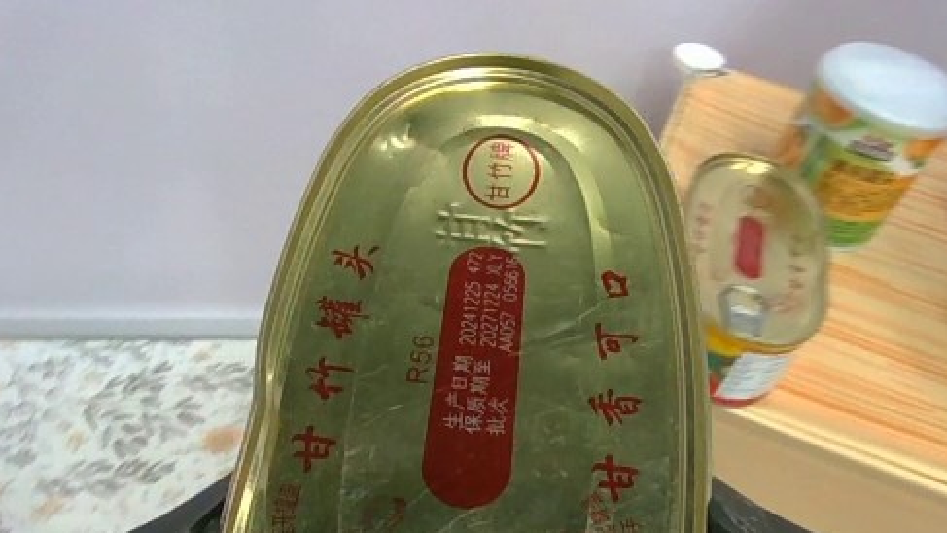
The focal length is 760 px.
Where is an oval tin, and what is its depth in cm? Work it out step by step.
Pixel: (481, 407)
Opposite edges: (247, 428), (709, 458)
Size in the image = √((709 - 247)² + (458 - 428)²) = 463 px
True size ≈ 6.8 cm
Distance from the camera = focal length · true size / size in the image = 760 · 6.8 / 463 = 11.2 cm
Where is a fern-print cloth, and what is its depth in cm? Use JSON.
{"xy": [2, 456], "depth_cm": 61.5}
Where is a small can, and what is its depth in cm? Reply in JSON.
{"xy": [753, 220], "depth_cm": 37.2}
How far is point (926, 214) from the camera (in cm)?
46.9
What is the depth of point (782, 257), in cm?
35.6
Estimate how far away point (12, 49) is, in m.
0.523
